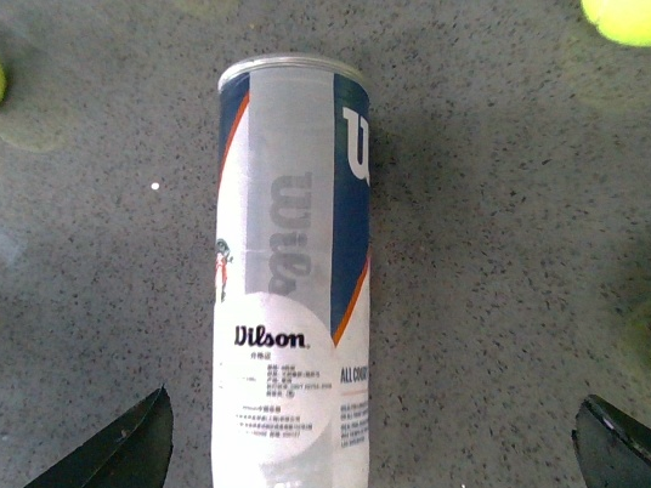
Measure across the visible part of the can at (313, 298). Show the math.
Real size: about 6.9 cm
Edges: (216, 298), (369, 299)
Apparent size = sqrt((369 - 216)^2 + (299 - 298)^2) = 153 px
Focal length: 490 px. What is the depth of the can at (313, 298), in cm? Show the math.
Distance = focal length * real size / apparent size = 490 * 6.9 / 153 = 22.1 cm
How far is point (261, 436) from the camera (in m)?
0.198
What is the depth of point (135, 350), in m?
0.313
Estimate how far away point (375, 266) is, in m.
0.263
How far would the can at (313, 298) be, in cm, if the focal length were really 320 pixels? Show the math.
Distance = focal length * real size / apparent size = 320 * 6.9 / 153 = 14.4 cm
